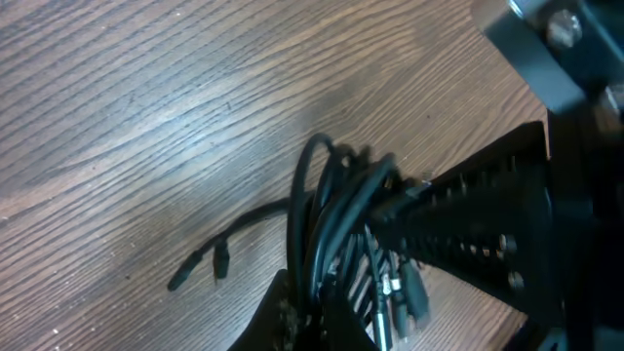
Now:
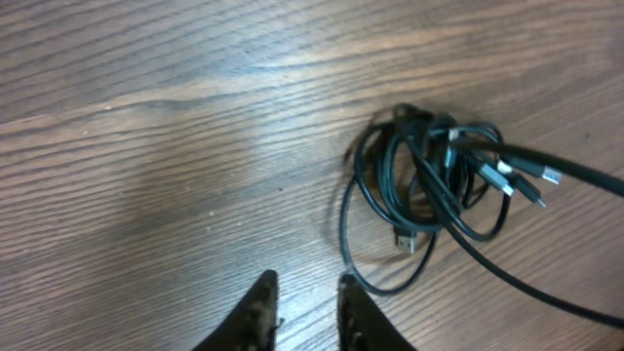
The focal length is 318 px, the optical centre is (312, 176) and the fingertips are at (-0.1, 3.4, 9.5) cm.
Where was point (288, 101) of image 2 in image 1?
[105, 191]
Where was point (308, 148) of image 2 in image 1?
[143, 228]
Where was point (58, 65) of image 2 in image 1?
out of view
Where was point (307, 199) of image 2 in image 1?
[162, 276]
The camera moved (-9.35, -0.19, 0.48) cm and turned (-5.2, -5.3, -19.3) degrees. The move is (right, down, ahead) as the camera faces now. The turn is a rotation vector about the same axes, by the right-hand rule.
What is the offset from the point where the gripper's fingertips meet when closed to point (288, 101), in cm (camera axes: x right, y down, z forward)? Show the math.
In image 1: (105, 191)
Lens distortion: small
Without the rotation = (105, 191) rotated by (5.2, 5.3, 19.3) degrees = (153, 101)
Disparity in x = 153 − 288 = -135 px
Pixels from centre = 153 − 312 = -159 px
Depth = (focal length × move right − pixels from centre × move ahead) / disparity = (318 × (-9.35) − (-159) × 0.48) / (-135) = (-2973.3 − (-76.32)) / (-135) = -2896.98 / (-135) = 21.5 cm
Right of the camera = (x − centre x) × depth / focal length = (288 − 312) × 21.5 / 318 = -1.6 cm
Down from the camera = (y − centre y) × depth / focal length = (101 − 176) × 21.5 / 318 = -5.1 cm
From the fingertips = (right, down, depth) − fingertips = (-1.6, -5.1, 21.5) − (-0.1, 3.4, 9.5) = (-1.5, -8.5, 12.0) cm
Between the fingers? no
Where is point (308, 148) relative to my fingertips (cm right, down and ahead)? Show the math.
In image 1: (143, 228)
Lens distortion: small
Without the rotation = (143, 228) rotated by (5.2, 5.3, 19.3) degrees = (176, 147)
Disparity in x = 176 − 308 = -132 px
Pixels from centre = 176 − 312 = -136 px
Depth = (focal length × move right − pixels from centre × move ahead) / disparity = (318 × (-9.35) − (-136) × 0.48) / (-132) = (-2973.3 − (-65.28)) / (-132) = -2908.02 / (-132) = 22.0 cm
Right of the camera = (x − centre x) × depth / focal length = (308 − 312) × 22.0 / 318 = -0.3 cm
Down from the camera = (y − centre y) × depth / focal length = (148 − 176) × 22.0 / 318 = -1.9 cm
From the fingertips = (right, down, depth) − fingertips = (-0.3, -1.9, 22.0) − (-0.1, 3.4, 9.5) = (-0.2, -5.3, 12.5) cm
Between the fingers? no
